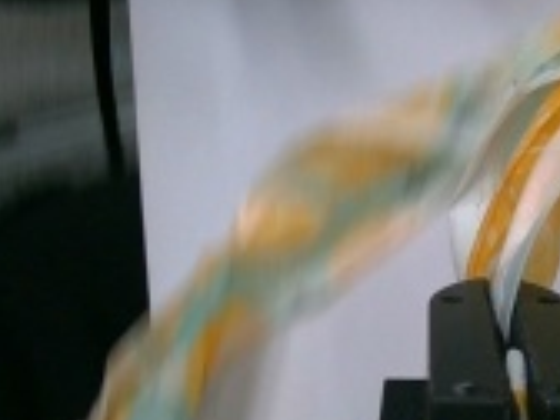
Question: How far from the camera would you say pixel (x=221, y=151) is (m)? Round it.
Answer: 0.25 metres from the camera.

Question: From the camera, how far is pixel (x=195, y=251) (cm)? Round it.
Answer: Depth: 23 centimetres.

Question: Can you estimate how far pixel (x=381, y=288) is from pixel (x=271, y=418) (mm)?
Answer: They're about 44 millimetres apart.

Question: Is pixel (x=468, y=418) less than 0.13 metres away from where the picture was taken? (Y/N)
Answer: Y

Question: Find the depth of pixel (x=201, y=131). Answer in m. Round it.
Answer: It's roughly 0.26 metres from the lens.

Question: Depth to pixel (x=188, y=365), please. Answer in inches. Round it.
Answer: Maybe 7 inches.

